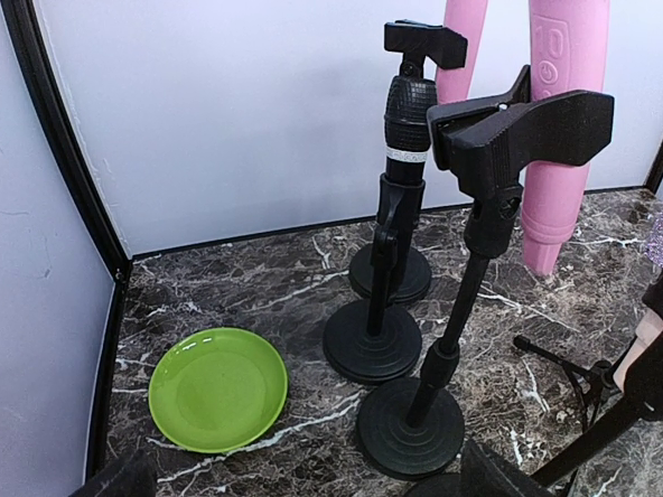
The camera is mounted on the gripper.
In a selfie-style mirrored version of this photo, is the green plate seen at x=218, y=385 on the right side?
yes
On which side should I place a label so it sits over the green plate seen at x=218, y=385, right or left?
left
